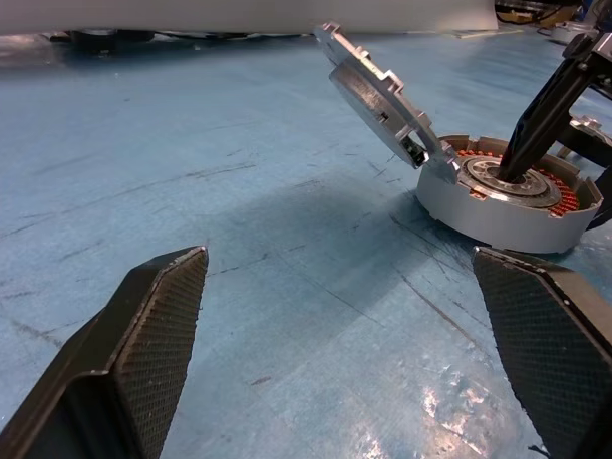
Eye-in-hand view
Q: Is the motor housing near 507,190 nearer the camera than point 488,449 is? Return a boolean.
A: false
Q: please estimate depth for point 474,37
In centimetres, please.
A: 85.0
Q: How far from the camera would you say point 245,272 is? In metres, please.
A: 0.170
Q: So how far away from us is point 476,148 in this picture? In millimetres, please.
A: 229
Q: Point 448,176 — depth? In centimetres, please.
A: 18.0
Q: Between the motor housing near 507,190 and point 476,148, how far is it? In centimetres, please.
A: 4.8
